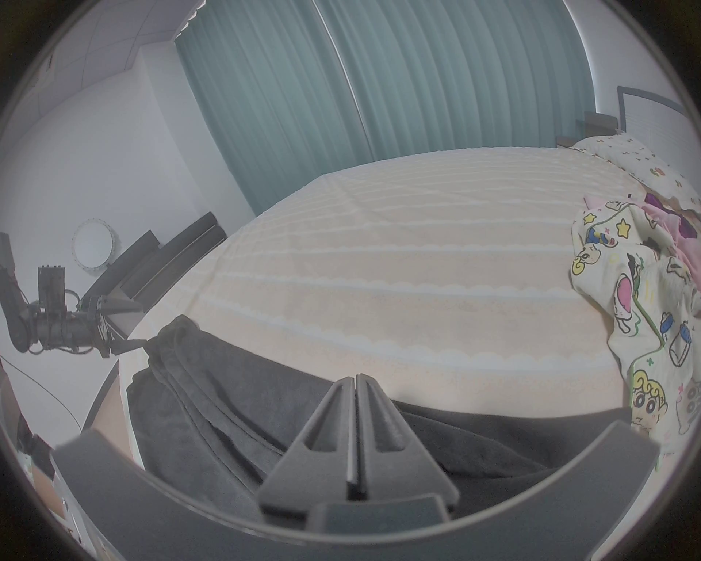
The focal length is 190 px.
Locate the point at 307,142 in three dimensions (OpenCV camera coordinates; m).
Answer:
(-0.363, -1.181, 1.387)

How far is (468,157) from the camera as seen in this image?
584 mm

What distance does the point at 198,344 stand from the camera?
23.5 centimetres

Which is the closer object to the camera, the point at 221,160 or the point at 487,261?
the point at 487,261

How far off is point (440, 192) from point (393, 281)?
300 mm

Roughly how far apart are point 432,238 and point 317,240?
219 mm

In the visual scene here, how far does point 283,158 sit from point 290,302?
187.6 cm

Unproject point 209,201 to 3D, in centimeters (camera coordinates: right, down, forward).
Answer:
(-154.9, -86.8, 169.7)

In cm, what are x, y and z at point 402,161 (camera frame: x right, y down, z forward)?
(25.1, -57.1, 80.1)

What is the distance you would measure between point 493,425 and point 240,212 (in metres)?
2.63

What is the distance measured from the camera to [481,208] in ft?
0.93

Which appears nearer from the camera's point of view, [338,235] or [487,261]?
[487,261]

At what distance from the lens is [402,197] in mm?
418

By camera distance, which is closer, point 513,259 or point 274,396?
point 274,396

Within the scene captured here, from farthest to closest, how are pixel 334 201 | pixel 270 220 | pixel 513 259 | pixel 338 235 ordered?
pixel 270 220 → pixel 334 201 → pixel 338 235 → pixel 513 259

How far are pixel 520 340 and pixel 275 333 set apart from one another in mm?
255

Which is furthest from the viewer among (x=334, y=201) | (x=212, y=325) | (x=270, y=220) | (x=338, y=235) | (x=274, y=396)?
(x=270, y=220)

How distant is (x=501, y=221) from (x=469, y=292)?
0.17 metres

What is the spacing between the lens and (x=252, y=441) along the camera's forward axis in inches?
4.65

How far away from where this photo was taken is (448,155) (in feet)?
2.23

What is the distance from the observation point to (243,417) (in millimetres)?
137

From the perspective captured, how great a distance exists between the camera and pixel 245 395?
15.5cm

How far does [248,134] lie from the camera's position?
1.45 meters
